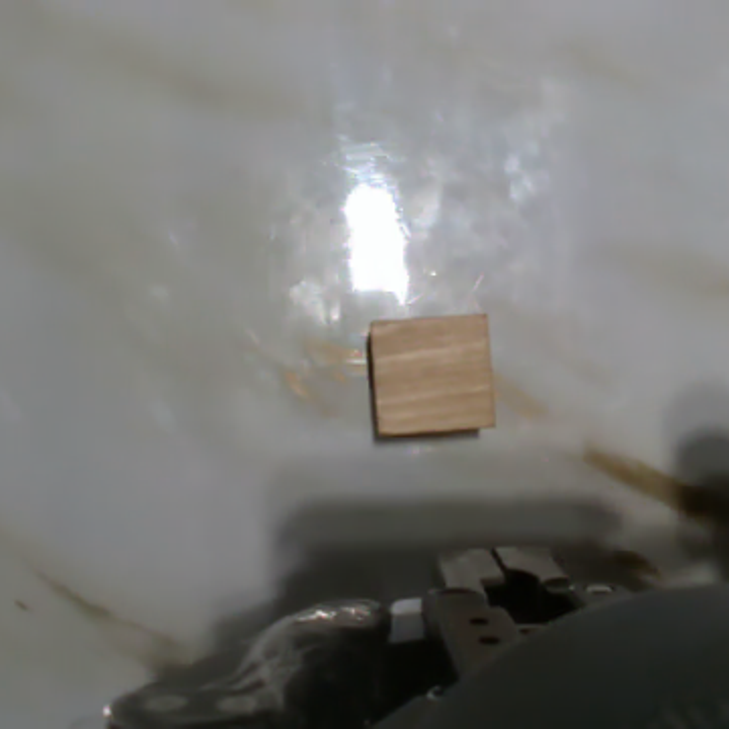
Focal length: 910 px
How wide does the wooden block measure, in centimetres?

3.0 cm

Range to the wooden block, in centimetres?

23.3 cm

